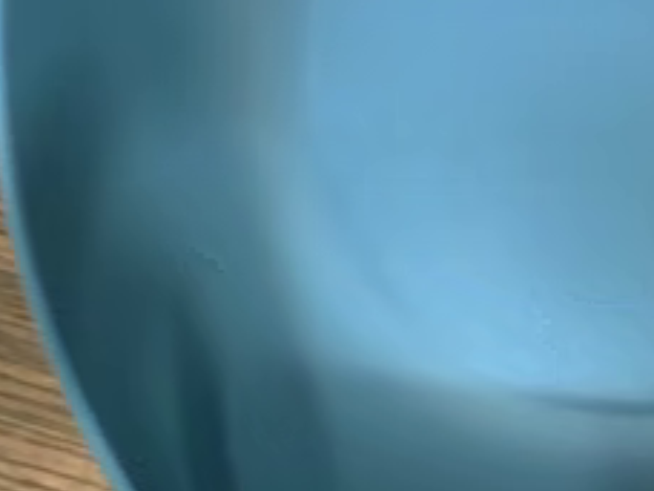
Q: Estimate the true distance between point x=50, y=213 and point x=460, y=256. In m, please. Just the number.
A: 0.076
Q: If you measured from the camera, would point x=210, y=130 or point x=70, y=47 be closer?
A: point x=70, y=47
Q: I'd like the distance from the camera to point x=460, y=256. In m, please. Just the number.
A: 0.156
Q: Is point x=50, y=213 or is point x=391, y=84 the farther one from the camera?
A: point x=391, y=84
